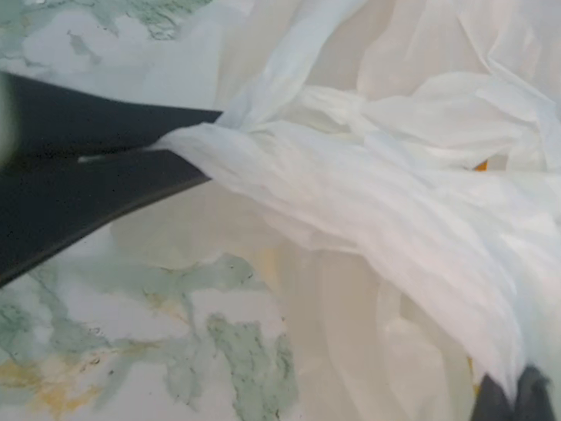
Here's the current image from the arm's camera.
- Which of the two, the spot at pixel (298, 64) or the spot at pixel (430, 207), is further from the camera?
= spot at pixel (298, 64)
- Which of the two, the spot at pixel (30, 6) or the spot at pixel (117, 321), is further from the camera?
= spot at pixel (30, 6)
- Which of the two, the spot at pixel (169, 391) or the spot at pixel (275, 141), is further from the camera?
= spot at pixel (169, 391)
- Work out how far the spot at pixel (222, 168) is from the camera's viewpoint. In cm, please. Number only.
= 13.4
